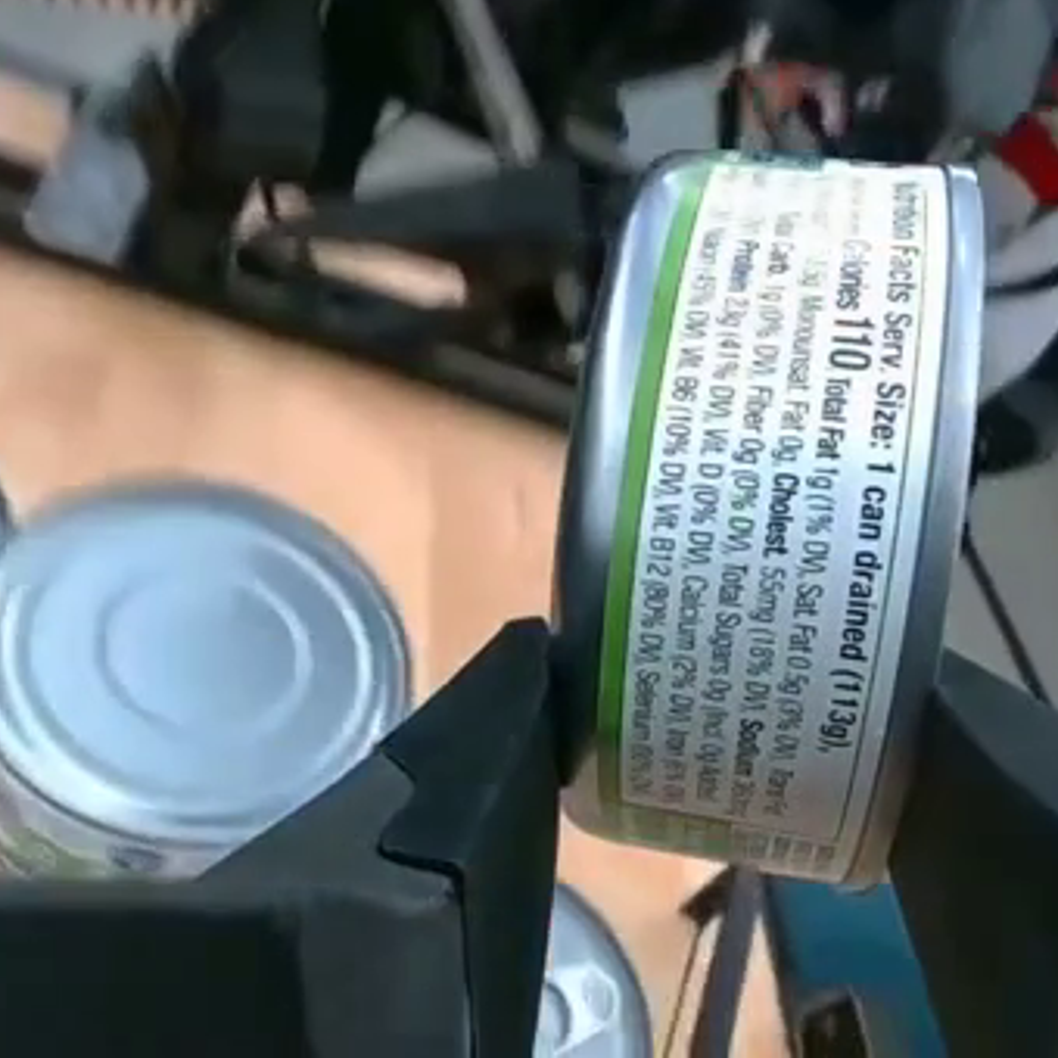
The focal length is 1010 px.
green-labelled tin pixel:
(760, 471)
